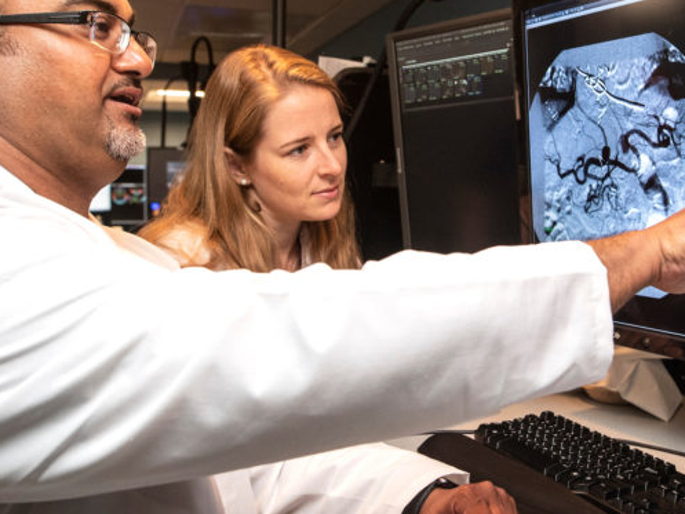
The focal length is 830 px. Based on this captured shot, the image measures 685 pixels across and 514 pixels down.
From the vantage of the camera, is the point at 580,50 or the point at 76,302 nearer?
the point at 76,302

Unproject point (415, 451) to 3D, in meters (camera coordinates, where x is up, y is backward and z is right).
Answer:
(-0.26, -1.11, 0.10)

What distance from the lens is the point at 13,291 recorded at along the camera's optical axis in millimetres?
588

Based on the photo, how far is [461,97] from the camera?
1.44 metres

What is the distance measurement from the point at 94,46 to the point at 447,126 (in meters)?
0.72

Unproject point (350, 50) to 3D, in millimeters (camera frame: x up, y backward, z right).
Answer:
(1340, -5422, 64)

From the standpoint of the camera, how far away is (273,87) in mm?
1894

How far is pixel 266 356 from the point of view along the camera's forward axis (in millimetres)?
583

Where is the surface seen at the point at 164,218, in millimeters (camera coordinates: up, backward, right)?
(95, -2113, -424)

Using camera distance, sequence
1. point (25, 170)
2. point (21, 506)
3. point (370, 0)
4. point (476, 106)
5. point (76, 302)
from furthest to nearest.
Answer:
1. point (370, 0)
2. point (476, 106)
3. point (25, 170)
4. point (21, 506)
5. point (76, 302)

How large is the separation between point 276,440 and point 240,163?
1.48m

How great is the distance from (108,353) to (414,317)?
8.0 inches

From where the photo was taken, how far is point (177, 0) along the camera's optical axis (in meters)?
4.77

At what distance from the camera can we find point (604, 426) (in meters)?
1.17

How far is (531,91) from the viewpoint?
124 cm

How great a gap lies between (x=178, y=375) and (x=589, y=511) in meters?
0.47

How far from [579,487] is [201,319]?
19.7 inches

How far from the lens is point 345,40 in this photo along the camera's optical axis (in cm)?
554

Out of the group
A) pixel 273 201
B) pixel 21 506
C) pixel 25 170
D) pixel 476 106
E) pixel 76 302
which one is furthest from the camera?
pixel 273 201

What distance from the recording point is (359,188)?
1908 mm

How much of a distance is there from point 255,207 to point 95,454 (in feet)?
4.92

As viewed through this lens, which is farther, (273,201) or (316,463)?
(273,201)

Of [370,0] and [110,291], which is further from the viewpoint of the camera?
[370,0]
